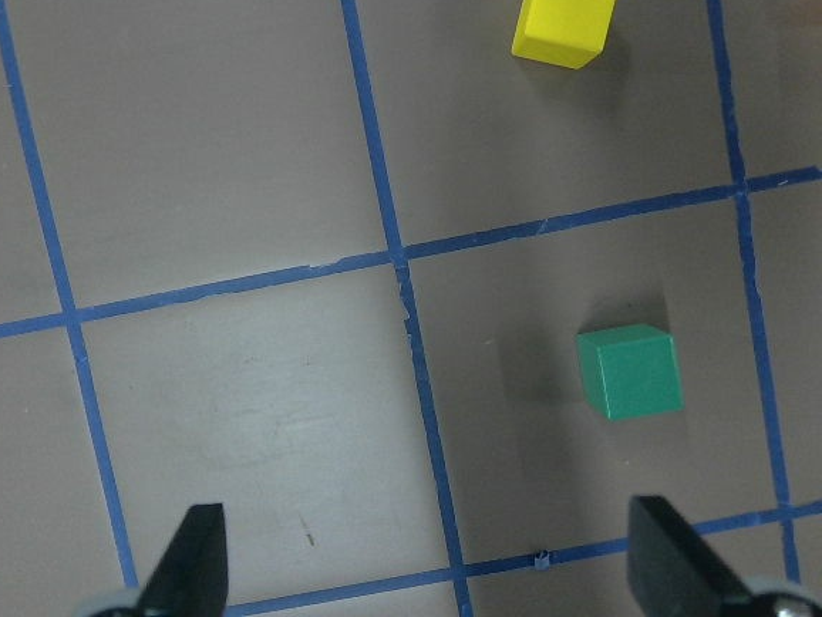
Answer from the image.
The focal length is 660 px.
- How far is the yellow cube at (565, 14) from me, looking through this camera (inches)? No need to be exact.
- 16 inches
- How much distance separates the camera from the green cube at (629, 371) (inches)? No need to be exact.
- 17 inches
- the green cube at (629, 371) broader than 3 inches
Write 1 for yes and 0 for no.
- 0
